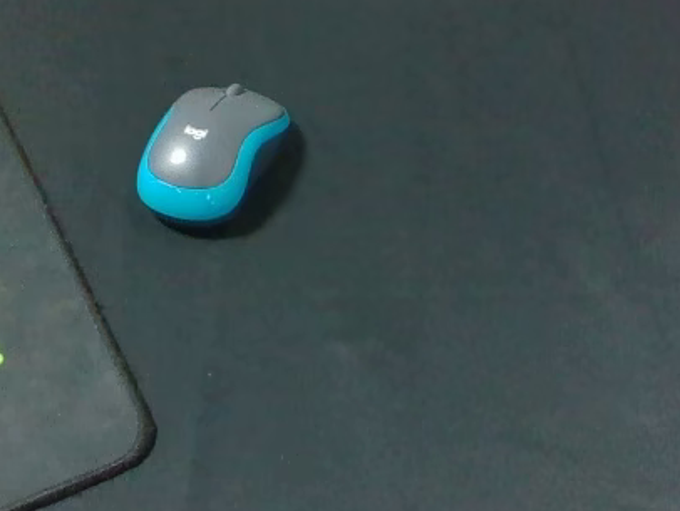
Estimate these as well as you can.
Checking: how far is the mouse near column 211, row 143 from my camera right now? 487 millimeters.
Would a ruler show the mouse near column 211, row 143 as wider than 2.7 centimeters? Yes.
